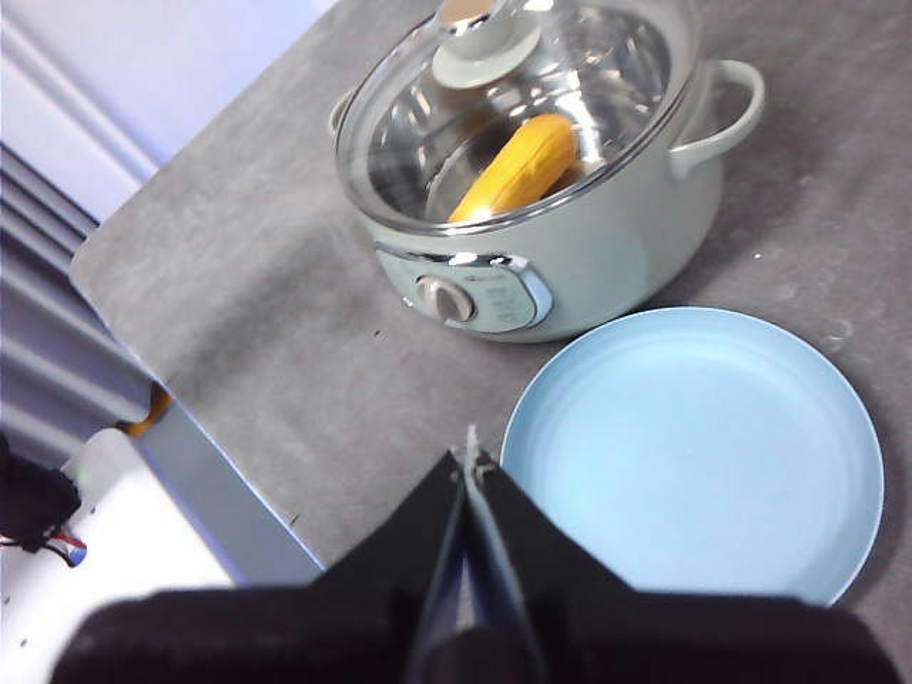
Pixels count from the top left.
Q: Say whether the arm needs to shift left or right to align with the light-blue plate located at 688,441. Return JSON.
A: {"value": "right"}
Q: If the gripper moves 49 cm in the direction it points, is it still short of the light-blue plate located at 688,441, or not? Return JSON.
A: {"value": false}
